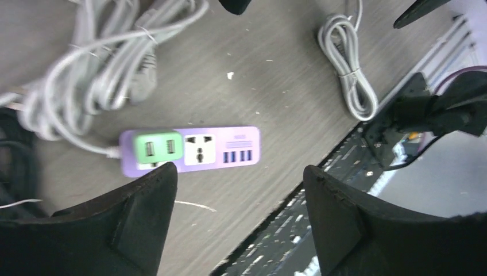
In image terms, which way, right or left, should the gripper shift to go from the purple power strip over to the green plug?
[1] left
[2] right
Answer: [1] left
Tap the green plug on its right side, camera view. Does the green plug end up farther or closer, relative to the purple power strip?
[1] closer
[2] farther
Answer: [2] farther
